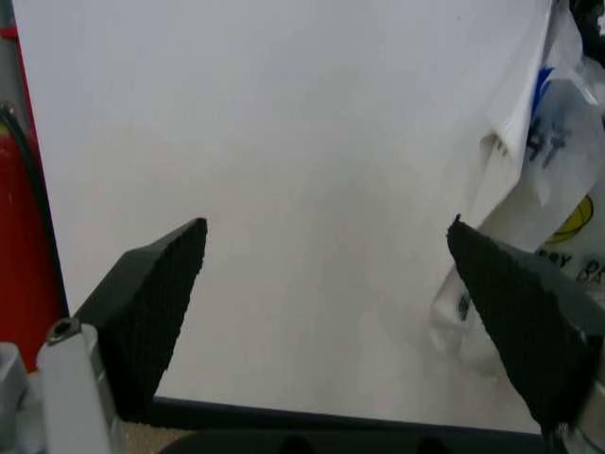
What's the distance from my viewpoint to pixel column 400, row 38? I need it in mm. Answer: Maybe 423 mm.
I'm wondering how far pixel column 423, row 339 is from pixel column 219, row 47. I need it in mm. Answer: About 471 mm apart.
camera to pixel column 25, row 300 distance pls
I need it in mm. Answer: Pixel column 25, row 300 sits about 539 mm away.
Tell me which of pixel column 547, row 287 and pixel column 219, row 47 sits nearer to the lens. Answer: I'd say pixel column 547, row 287.
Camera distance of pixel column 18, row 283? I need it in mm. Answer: 529 mm from the camera.
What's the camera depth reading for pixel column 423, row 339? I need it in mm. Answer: Roughly 510 mm from the viewpoint.
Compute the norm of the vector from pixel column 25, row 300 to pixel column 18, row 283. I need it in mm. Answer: Looks like 26 mm.
